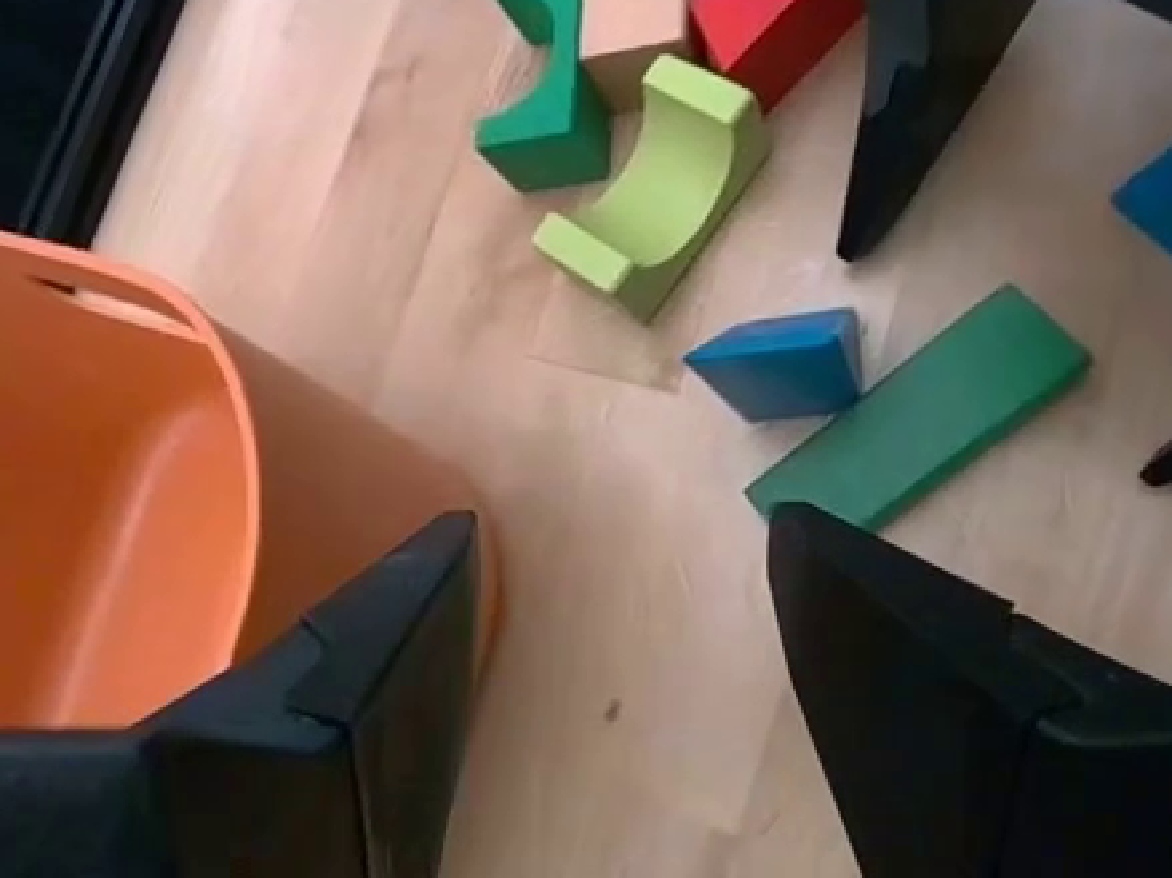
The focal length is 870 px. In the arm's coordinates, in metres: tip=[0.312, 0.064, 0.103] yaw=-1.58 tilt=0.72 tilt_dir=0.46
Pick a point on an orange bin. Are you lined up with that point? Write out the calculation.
Orange bin: pixel (49, 505)
Where the gripper would land if lowered straight down: (752, 605)
Error right in the image ~ -0.221 m
Error up in the image ~ 0.035 m
Image right, in the arm's axes = (cos(yaw), sin(yaw)) = (cos(-1.58), sin(-1.58)) = (-0.009, -1.000)
Image up, in the arm's axes = (-sin(yaw), cos(yaw)) = (1.000, -0.009)
Move = error right * image right + error up * image up = -0.221 * (-0.009, -1.000) + 0.035 * (1.000, -0.009) = (0.037, 0.221) m
Goal = tip + move = (0.312, 0.064) + (0.037, 0.221) = (0.349, 0.285) m
Length of the move = sqrt(0.037**2 + 0.221**2) = 0.224 m
Lined up (within 0.02 m)? 0.224 >= 0.02, so no
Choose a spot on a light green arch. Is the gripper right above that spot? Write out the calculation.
Light green arch: pixel (663, 182)
Where the gripper would land if lowered straight down: (752, 605)
Error right in the image ~ -0.014 m
Error up in the image ~ 0.112 m
Image right, in the arm's axes = (cos(yaw), sin(yaw)) = (cos(-1.58), sin(-1.58)) = (-0.009, -1.000)
Image up, in the arm's axes = (-sin(yaw), cos(yaw)) = (1.000, -0.009)
Move = error right * image right + error up * image up = -0.014 * (-0.009, -1.000) + 0.112 * (1.000, -0.009) = (0.112, 0.013) m
Goal = tip + move = (0.312, 0.064) + (0.112, 0.013) = (0.424, 0.077) m
Length of the move = sqrt(0.112**2 + 0.013**2) = 0.113 m
Lined up (within 0.02 m)? 0.113 >= 0.02, so no
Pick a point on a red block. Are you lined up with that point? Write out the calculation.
Red block: pixel (770, 12)
Where the gripper would land if lowered straight down: (752, 605)
Error right in the image ~ 0.020 m
Error up in the image ~ 0.140 m
Image right, in the arm's axes = (cos(yaw), sin(yaw)) = (cos(-1.58), sin(-1.58)) = (-0.009, -1.000)
Image up, in the arm's axes = (-sin(yaw), cos(yaw)) = (1.000, -0.009)
Move = error right * image right + error up * image up = 0.020 * (-0.009, -1.000) + 0.140 * (1.000, -0.009) = (0.140, -0.021) m
Goal = tip + move = (0.312, 0.064) + (0.140, -0.021) = (0.452, 0.043) m
Length of the move = sqrt(0.140**2 + (-0.021)**2) = 0.142 m
Lined up (within 0.02 m)? 0.142 >= 0.02, so no
